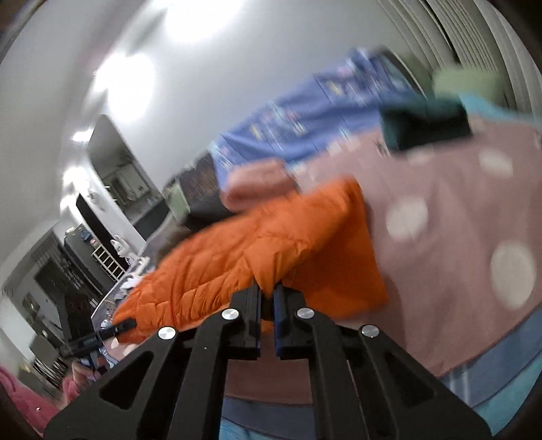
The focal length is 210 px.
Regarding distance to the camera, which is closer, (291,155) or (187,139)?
(291,155)

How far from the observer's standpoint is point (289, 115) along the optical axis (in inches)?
47.95

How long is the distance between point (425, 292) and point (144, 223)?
3.800 meters

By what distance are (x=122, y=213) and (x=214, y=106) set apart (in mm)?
2487

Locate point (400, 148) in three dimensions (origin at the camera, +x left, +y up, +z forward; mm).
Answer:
(-311, 165, 390)

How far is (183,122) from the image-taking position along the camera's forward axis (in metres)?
1.615

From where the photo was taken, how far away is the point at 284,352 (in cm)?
6.9

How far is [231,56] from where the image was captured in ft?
4.084

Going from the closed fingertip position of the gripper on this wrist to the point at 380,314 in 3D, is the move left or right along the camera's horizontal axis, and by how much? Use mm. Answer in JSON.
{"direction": "right", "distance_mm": 124}

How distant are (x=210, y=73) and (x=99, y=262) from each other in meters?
4.309

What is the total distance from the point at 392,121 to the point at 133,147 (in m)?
2.398

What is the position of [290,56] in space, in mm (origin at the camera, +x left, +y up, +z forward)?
(-170, 1184, 1160)

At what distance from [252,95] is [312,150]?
68.2 cm

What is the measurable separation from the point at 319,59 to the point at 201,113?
1042 millimetres

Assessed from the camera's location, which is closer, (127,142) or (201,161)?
(201,161)

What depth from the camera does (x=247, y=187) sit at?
0.595m

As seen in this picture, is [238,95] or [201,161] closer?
[238,95]

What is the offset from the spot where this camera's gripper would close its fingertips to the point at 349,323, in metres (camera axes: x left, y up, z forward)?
(-0.090, -0.078, 0.069)

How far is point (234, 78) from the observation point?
52.55 inches

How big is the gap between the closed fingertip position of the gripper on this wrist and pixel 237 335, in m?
0.060

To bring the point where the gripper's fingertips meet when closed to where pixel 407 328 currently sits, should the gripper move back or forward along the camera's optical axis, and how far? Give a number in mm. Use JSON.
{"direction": "forward", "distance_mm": 25}

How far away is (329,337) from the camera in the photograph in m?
0.065

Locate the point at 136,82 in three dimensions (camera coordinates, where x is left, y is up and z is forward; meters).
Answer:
(1.345, 1.420, 1.481)

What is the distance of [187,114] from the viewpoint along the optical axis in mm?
1572

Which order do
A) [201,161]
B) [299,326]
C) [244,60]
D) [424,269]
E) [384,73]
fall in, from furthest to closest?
[201,161] > [244,60] > [384,73] > [424,269] > [299,326]

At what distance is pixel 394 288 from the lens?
0.653 ft

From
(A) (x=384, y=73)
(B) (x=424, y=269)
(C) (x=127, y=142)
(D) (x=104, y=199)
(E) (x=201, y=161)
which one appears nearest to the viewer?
(B) (x=424, y=269)
